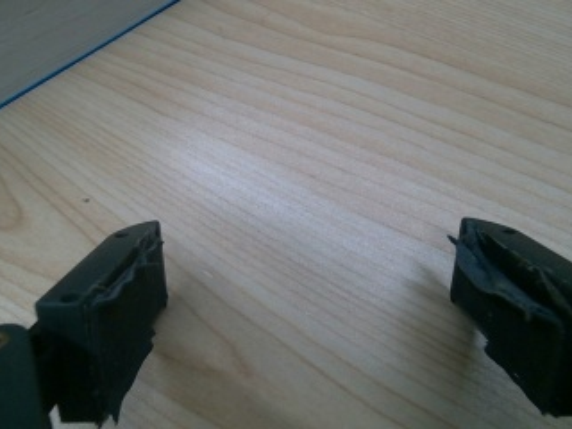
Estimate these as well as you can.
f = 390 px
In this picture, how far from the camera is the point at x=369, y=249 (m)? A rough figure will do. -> Roughly 0.11 metres.
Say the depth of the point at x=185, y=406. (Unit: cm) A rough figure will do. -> Somewhere near 9 centimetres.
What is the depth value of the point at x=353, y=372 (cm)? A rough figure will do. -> The depth is 9 centimetres.
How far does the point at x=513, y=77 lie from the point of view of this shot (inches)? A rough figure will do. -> Maybe 6 inches.
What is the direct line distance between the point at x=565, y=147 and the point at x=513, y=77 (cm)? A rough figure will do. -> Somewhere around 3 centimetres.
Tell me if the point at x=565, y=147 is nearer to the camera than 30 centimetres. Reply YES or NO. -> YES
